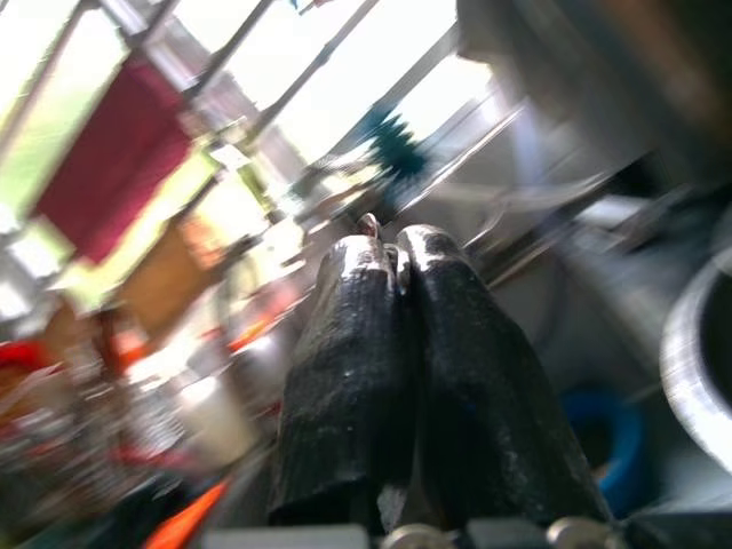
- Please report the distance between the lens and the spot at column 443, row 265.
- about 74 millimeters
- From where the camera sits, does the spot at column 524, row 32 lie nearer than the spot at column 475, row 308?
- no
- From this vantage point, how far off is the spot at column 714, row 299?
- about 200 millimeters
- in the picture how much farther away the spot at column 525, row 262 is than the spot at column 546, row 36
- about 193 millimeters
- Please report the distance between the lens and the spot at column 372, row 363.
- about 58 millimeters
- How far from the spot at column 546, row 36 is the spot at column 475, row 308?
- about 337 millimeters
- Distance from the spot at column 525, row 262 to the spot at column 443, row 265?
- about 480 millimeters
